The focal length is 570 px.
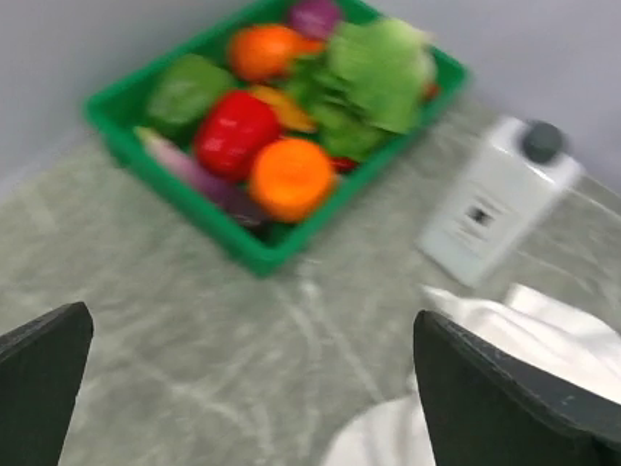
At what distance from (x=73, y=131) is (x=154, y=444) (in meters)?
0.32

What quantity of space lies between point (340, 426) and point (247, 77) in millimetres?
379

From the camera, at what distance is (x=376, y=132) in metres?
0.58

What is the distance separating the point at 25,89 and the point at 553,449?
496mm

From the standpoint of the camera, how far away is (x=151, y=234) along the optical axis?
1.740 feet

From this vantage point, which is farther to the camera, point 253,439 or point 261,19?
point 261,19

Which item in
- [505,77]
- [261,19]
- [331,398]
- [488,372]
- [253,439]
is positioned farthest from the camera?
[505,77]

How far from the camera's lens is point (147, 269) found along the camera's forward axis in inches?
20.03

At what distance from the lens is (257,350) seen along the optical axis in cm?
49.0

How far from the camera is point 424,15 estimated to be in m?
0.77

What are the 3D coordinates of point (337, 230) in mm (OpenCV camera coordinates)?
(26, -3, 582)

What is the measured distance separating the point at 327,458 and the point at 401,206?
11.00 inches

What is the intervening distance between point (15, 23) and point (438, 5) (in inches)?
20.81

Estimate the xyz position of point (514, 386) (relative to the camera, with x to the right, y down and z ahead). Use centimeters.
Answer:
(3.3, 2.5, 9.5)

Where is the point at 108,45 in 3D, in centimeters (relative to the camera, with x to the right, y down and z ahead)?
(-18.6, -17.2, 51.4)

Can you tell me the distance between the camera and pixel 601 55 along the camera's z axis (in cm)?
67.1

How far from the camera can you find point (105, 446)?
418 mm

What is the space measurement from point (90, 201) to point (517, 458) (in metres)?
0.51

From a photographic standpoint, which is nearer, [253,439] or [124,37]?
[253,439]

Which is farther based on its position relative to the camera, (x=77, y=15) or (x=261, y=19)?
(x=261, y=19)

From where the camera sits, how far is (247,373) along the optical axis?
47.7cm

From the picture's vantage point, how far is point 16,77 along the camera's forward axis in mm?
446

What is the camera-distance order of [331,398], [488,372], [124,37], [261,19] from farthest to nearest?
[261,19] > [124,37] > [331,398] > [488,372]
